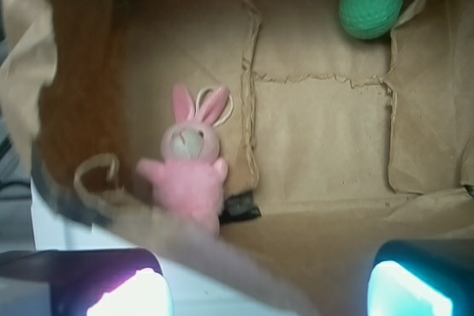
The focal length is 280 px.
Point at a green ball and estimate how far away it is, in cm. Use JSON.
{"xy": [370, 2], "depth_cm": 17.0}
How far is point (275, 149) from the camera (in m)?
0.208
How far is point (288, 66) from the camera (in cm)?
20.8
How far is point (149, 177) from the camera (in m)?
0.172
